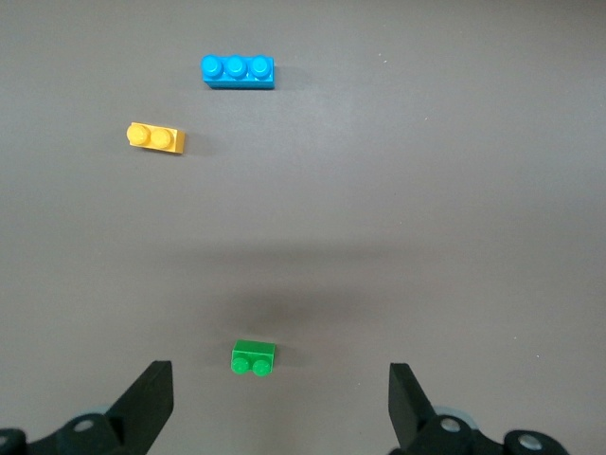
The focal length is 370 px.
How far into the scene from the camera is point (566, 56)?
0.53 meters

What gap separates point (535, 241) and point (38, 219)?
0.76 metres

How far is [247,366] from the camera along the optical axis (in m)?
0.55

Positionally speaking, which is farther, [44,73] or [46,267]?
[46,267]

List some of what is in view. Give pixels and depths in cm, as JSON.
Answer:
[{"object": "green two-stud brick", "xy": [254, 357], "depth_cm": 56.0}, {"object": "blue three-stud brick", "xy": [238, 69], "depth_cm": 46.9}]

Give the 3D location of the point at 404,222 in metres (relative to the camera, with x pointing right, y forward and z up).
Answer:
(0.151, 0.562, 0.014)

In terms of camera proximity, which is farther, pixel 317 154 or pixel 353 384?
pixel 353 384

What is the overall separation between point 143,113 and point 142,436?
0.50 metres

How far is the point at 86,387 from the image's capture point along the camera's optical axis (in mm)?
597

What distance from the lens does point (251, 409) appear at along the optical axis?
2.000ft

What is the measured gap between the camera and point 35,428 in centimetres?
60.8

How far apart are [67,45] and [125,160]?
0.17m

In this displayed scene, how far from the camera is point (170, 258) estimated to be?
56.4 centimetres

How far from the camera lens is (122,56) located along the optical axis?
0.51 meters

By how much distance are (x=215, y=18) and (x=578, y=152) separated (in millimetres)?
567

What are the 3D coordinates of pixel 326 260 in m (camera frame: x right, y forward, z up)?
(0.031, 0.569, -0.044)

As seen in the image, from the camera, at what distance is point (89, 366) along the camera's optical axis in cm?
59.1

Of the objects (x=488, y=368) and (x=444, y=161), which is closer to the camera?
(x=444, y=161)
